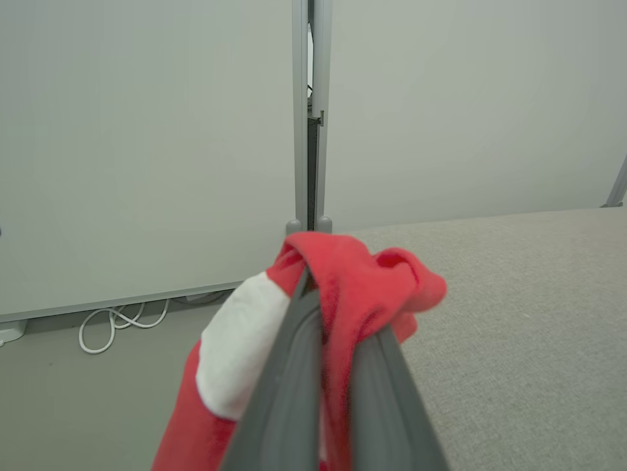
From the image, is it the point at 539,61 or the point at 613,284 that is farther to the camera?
the point at 539,61

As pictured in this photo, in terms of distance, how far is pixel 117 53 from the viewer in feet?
1.883

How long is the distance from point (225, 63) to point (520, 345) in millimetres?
655

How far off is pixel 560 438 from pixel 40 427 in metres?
0.800

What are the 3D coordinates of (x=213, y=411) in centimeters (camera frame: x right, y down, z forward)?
(-2.9, 5.2, 9.6)

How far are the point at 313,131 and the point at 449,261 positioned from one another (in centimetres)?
45.3

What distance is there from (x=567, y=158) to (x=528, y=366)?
96.3 cm

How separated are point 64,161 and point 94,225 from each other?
0.454 feet

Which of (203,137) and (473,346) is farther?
(203,137)

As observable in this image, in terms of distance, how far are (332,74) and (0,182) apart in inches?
26.75

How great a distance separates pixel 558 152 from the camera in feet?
2.945

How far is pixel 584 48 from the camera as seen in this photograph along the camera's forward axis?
0.757 metres

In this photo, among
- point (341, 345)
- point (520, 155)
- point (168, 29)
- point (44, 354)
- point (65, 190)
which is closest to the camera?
point (341, 345)

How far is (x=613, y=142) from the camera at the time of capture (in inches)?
36.57

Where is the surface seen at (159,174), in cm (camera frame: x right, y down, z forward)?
(-32.0, -12.7, 68.3)

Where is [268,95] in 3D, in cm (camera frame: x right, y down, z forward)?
(-9.4, -28.8, 66.1)

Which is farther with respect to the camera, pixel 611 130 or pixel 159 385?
pixel 611 130

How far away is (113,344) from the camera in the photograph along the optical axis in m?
0.769

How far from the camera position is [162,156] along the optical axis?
26.36 inches

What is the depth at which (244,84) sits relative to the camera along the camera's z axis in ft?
2.105

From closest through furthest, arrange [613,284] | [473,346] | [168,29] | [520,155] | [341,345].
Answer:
[341,345] → [473,346] → [613,284] → [168,29] → [520,155]

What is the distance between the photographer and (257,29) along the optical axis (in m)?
0.603

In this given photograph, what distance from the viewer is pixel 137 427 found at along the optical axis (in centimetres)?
59.4
